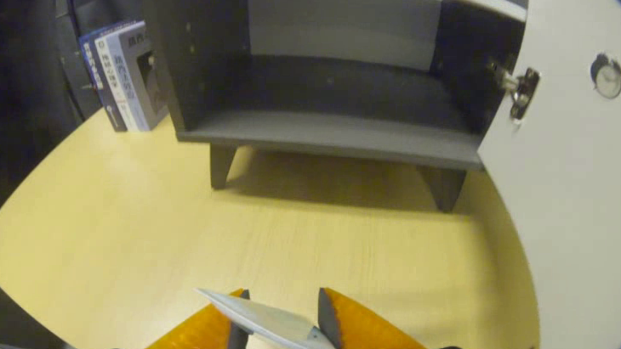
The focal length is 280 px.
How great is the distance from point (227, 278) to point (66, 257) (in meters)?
0.268

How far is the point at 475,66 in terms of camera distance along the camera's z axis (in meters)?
0.299

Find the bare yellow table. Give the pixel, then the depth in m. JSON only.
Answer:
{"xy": [160, 229], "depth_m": 0.326}

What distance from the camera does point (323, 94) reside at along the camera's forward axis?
36.8cm

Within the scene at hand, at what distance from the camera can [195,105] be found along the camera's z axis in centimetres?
29.1

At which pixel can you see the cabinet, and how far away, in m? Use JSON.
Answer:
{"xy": [331, 34], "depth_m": 0.467}

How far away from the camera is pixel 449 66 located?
15.55 inches

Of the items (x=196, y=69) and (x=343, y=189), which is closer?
(x=196, y=69)

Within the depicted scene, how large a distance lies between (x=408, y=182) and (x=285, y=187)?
7.12 inches

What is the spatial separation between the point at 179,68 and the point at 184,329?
264 mm

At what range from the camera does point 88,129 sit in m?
0.532

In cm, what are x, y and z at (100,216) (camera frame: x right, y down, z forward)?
(-32.4, 7.0, 34.0)

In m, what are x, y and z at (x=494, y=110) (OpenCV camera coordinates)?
(0.209, -0.085, 0.258)

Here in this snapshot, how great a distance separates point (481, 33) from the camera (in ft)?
0.855

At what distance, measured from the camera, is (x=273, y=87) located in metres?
0.379

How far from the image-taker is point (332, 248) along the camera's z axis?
1.022 feet

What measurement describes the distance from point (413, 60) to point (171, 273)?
1.897 ft

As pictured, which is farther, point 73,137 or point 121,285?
point 73,137
